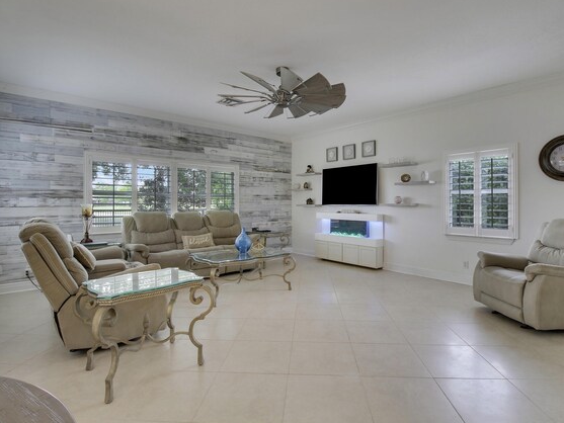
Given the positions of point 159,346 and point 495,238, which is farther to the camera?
point 495,238

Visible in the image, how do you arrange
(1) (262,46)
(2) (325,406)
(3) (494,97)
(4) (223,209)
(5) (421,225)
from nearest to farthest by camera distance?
(2) (325,406) < (1) (262,46) < (3) (494,97) < (5) (421,225) < (4) (223,209)

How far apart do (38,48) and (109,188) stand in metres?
2.34

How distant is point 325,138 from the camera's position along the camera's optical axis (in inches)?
272

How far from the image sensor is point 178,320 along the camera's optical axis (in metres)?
3.32

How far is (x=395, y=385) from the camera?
6.92 ft

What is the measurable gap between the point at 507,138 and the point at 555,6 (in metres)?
2.10

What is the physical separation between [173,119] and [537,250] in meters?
6.00

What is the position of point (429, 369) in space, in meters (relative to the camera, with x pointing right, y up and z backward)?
(1.12, -1.19, -2.30)

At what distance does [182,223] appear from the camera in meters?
5.63

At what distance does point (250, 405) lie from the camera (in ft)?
6.34

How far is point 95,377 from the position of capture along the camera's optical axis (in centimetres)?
228

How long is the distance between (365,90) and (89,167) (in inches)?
176

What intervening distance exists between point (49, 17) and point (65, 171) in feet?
8.66

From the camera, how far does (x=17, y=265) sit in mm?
4538

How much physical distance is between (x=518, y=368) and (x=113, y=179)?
579 centimetres

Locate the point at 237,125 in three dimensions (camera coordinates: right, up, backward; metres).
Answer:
(-0.94, 1.83, -6.58)

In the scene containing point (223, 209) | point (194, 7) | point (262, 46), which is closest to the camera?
point (194, 7)

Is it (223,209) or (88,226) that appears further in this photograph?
(223,209)

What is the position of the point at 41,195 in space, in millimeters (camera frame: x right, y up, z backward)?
(-3573, 234, -4675)

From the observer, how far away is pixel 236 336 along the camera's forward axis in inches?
115

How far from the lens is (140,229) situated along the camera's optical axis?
5153 millimetres
